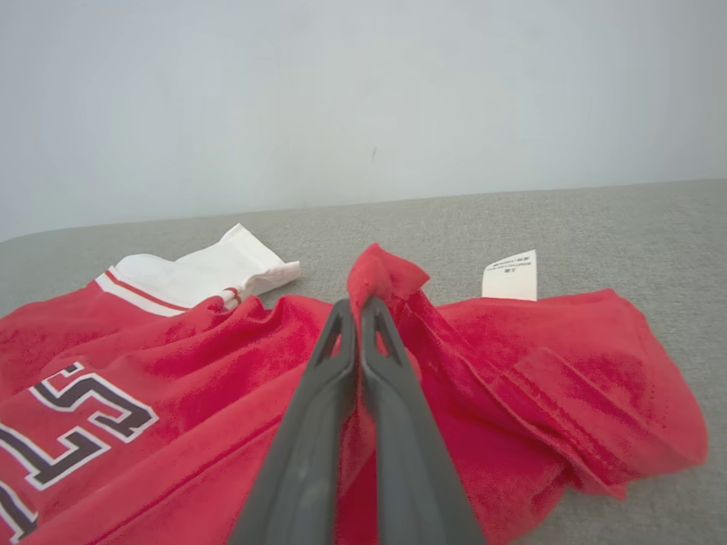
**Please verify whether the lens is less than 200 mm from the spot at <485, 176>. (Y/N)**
N.

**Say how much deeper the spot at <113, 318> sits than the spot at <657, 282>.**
Approx. 35 mm.

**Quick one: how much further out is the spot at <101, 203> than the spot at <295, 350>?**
Approx. 472 mm.

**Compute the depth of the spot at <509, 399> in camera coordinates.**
Approx. 137 mm.

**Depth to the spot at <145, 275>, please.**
Approx. 266 mm.

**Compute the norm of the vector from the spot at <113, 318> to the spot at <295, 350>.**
Approx. 135 mm.

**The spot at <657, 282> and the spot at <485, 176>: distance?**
Approx. 317 mm.

